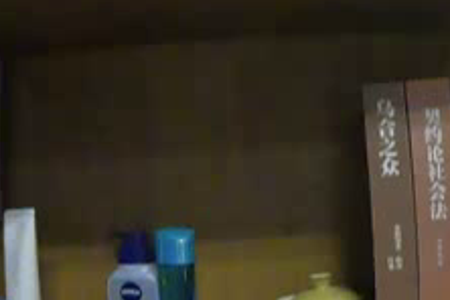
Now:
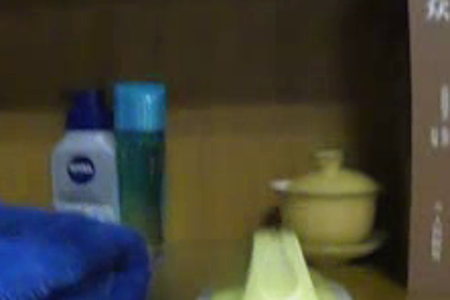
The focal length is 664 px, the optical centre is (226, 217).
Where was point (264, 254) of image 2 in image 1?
out of view
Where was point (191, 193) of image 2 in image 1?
out of view
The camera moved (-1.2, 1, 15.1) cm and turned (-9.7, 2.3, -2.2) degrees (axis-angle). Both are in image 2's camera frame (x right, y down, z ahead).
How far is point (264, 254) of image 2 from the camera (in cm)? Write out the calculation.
In image 1: out of view, so can't triangulate
Estimated depth: about 26.7 cm
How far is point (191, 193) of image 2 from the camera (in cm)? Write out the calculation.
In image 1: out of view, so can't triangulate
Estimated depth: about 53.6 cm
